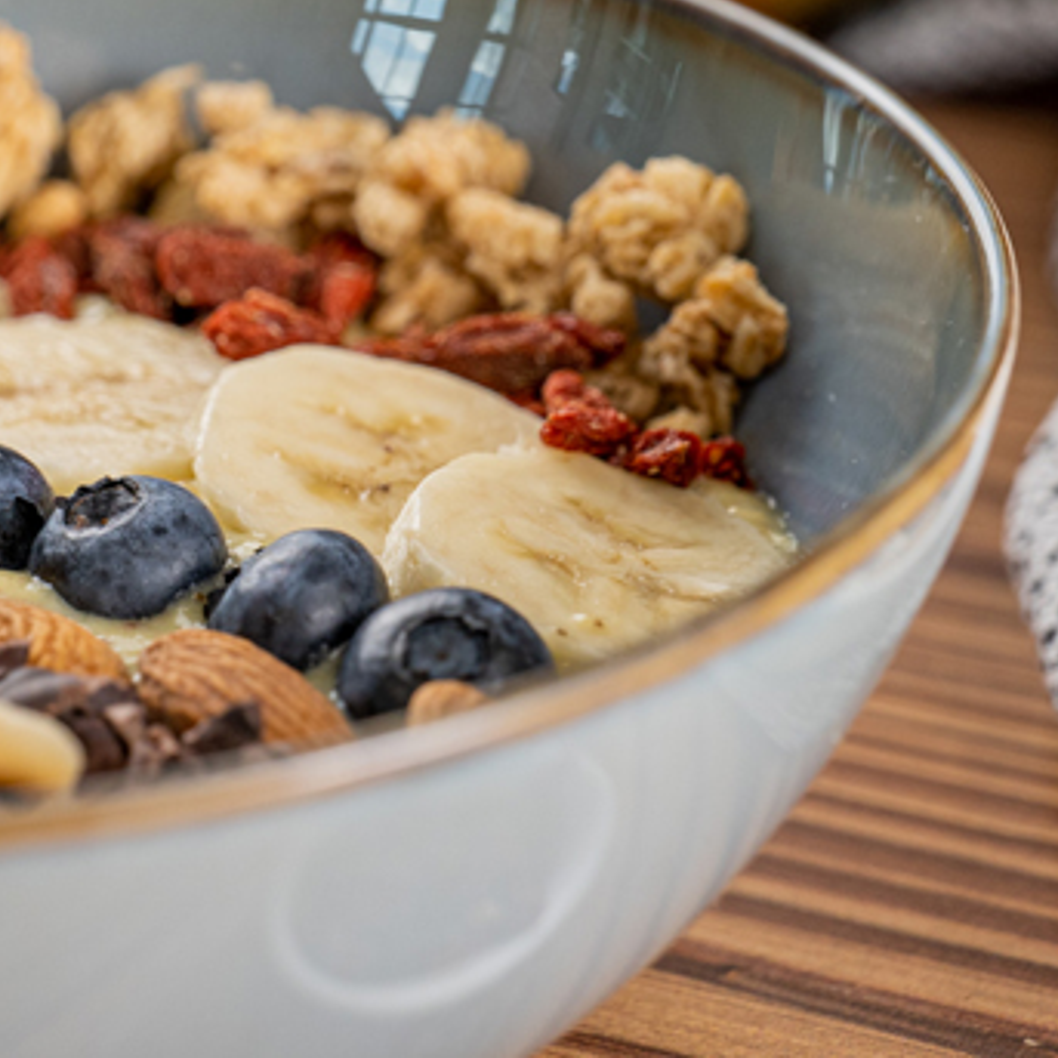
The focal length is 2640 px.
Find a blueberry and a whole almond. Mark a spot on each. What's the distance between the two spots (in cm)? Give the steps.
Blueberry: pixel (436, 649), depth ≈ 19.6 cm
Whole almond: pixel (235, 680), depth ≈ 19.0 cm
Offset across the image ≈ 1.5 cm
Depth offset = 19.6 − 19.0 = 0.6 cm
Distance = √(offset across the image² + depth offset²) = √(1.5² + 0.6²) = 1.6 cm
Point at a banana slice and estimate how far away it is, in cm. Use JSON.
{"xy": [584, 547], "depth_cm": 22.4}
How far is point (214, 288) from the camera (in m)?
0.27
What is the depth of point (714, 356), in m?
0.24
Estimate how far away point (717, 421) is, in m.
0.24
